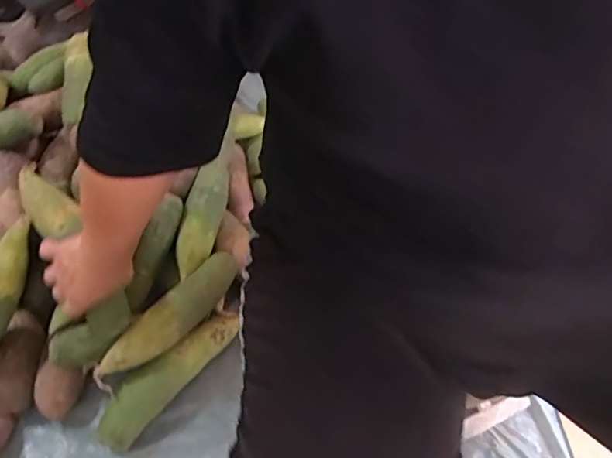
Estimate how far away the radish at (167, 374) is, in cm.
68.2
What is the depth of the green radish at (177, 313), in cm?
68.0
